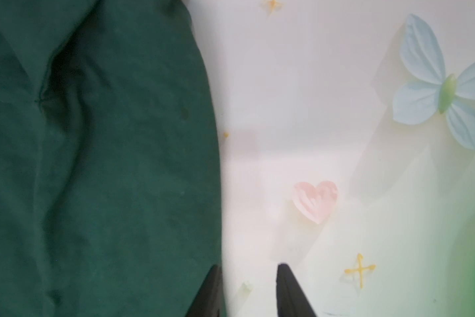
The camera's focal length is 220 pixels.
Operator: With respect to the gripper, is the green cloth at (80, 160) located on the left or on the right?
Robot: Left.
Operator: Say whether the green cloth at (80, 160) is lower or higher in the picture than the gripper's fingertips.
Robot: Higher.
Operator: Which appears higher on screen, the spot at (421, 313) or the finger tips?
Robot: The finger tips.
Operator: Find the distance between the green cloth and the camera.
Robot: 0.161 meters.
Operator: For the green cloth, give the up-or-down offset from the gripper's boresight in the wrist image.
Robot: Up by 0.007 meters.
